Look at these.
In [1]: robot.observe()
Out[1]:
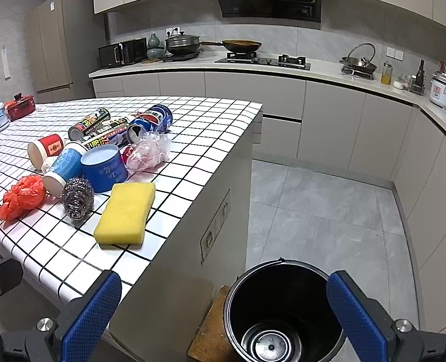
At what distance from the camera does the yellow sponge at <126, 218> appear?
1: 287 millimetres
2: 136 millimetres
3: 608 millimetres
1
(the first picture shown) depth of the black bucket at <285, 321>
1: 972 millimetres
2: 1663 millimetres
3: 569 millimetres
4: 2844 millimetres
3
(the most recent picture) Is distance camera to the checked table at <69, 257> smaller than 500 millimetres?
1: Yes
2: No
1
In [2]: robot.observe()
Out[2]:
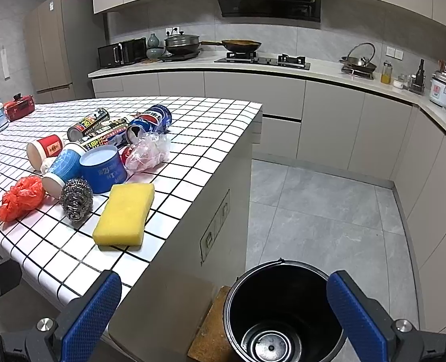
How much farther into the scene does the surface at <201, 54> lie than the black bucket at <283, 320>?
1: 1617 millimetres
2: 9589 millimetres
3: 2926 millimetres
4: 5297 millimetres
1
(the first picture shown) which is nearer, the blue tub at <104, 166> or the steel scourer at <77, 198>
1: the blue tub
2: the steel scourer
2
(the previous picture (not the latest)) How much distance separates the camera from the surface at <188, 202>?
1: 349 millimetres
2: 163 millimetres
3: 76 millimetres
1
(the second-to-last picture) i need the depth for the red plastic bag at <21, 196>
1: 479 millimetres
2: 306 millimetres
2
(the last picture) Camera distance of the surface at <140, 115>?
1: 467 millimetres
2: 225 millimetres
1
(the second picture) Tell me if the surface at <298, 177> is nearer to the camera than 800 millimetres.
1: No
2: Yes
1
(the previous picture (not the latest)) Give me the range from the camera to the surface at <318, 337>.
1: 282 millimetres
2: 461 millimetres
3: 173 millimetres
2
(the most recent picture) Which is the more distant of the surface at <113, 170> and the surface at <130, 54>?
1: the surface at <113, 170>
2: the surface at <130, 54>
2
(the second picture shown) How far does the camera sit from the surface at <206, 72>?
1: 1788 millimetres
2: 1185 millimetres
1
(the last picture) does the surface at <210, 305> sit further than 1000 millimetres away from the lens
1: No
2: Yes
1
